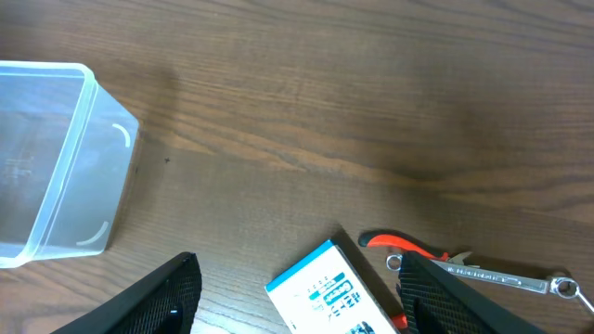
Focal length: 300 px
[INFO] distance camera to the surface at column 566, row 107: 32cm
[INFO] farther from lens, the surface at column 120, row 54 or the surface at column 508, row 42: The surface at column 120, row 54
[INFO] sensor-to-surface at column 411, row 137 distance: 33cm
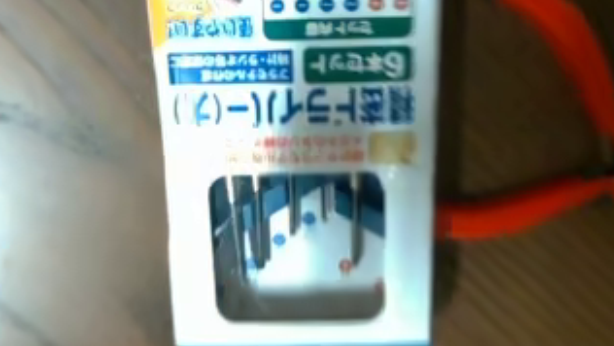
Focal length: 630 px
[INFO] distance camera to the surface at column 385, row 177: 17cm
[INFO] farther from lens, the surface at column 463, row 323 or the surface at column 356, row 172: The surface at column 463, row 323
[INFO] sensor-to-surface at column 364, row 251 distance: 18cm
